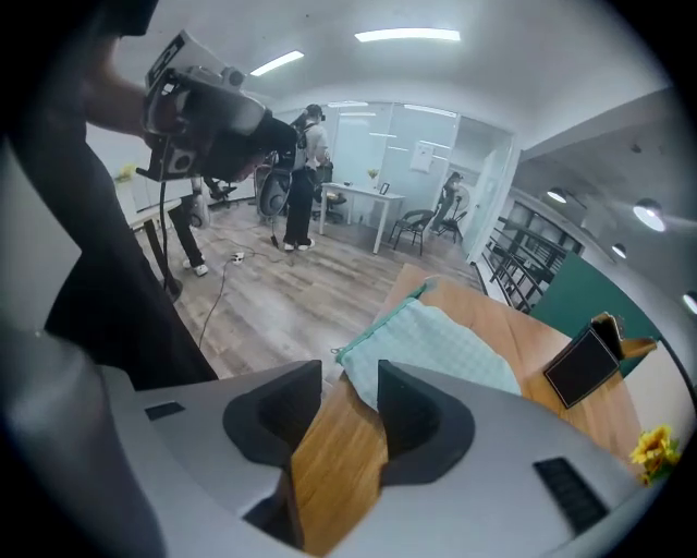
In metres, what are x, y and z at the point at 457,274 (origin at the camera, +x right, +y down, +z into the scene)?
(1.581, -0.083, 2.149)

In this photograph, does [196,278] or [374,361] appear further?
[196,278]

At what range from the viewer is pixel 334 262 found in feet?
6.061

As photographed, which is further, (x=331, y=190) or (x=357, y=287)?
(x=331, y=190)

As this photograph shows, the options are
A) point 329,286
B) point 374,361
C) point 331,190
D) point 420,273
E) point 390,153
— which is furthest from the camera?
point 390,153

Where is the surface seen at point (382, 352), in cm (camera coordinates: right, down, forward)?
(3.5, 7.6, 16.2)

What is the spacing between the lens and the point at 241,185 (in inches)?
126.84

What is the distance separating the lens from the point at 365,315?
4.141 feet

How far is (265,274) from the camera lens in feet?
4.801

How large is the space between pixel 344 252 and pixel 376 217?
1.295 metres

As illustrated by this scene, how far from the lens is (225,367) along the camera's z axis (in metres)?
0.724

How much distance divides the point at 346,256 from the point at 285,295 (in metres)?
0.959

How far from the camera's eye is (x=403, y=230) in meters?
2.401

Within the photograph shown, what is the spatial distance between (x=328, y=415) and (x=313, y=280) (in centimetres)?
142.6

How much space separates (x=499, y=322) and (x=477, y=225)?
317.3 cm

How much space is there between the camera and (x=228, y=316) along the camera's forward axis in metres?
1.001

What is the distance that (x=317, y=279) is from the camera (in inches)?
60.56
